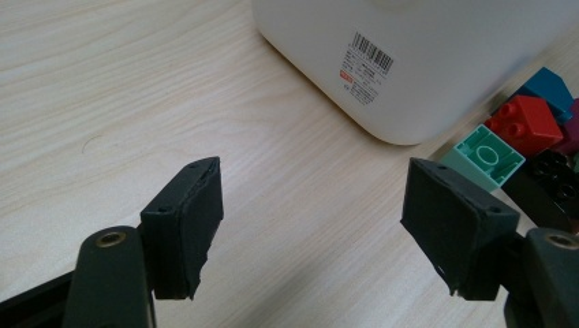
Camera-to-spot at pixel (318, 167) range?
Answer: 7 in.
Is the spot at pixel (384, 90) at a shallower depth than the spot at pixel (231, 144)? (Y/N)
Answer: Y.
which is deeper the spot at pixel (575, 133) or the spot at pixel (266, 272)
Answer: The spot at pixel (575, 133).
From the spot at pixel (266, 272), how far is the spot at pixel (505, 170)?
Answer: 6 in.
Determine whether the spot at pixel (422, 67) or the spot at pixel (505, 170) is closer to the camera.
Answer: The spot at pixel (422, 67).
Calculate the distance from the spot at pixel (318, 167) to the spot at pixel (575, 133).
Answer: 7 in.
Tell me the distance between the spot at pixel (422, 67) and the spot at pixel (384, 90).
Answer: 1 in.
